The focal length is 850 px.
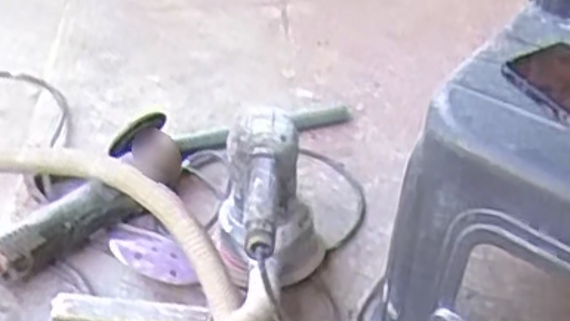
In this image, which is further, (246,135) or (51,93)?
(51,93)

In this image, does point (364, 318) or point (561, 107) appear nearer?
point (561, 107)

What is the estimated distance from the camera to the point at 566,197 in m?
0.643

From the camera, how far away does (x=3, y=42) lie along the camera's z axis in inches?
57.96

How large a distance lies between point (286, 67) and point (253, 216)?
23.08 inches

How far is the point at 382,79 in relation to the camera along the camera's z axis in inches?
52.56

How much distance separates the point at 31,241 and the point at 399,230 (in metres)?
0.454

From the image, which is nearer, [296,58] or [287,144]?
[287,144]

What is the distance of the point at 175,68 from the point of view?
1.425 m

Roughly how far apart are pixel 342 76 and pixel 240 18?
0.259m

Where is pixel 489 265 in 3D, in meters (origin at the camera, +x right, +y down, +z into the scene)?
(0.238, 0.123, 0.986)

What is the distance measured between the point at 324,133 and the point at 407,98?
167 mm

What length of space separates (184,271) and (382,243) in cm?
24.9

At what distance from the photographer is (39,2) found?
155.3cm

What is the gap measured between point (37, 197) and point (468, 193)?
0.640 meters

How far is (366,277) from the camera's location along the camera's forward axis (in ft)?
3.359

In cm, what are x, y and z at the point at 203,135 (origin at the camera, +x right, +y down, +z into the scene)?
(-11.8, -3.7, 123.7)

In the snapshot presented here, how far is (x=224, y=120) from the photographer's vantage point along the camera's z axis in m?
1.273

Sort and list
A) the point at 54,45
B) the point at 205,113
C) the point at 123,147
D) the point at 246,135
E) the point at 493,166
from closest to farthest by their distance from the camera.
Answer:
the point at 493,166, the point at 246,135, the point at 123,147, the point at 205,113, the point at 54,45

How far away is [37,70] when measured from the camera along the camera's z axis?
1394 mm

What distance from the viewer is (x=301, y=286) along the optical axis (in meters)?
0.980

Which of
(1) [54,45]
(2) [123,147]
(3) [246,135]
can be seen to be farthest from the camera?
(1) [54,45]

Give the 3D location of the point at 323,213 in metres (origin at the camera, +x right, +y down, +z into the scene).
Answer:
(0.050, 0.069, 1.102)
